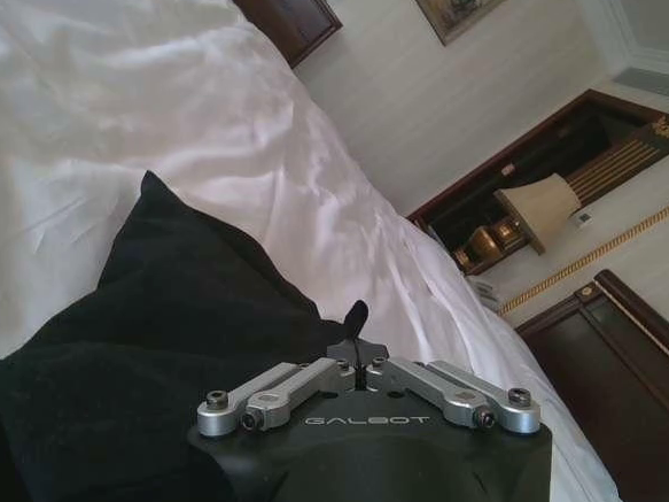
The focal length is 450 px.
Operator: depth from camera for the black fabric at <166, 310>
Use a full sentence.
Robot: The distance between the lens and the black fabric at <166, 310> is 24.7 cm.
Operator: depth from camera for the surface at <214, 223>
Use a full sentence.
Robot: The distance between the lens and the surface at <214, 223> is 34.4 cm.
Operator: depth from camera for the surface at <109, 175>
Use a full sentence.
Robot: The distance between the lens and the surface at <109, 175> is 30.5 cm.
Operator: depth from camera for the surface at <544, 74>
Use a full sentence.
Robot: The distance between the lens and the surface at <544, 74> is 333.8 cm.
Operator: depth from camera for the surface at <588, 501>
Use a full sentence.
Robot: The distance between the lens and the surface at <588, 501> is 79.1 cm.
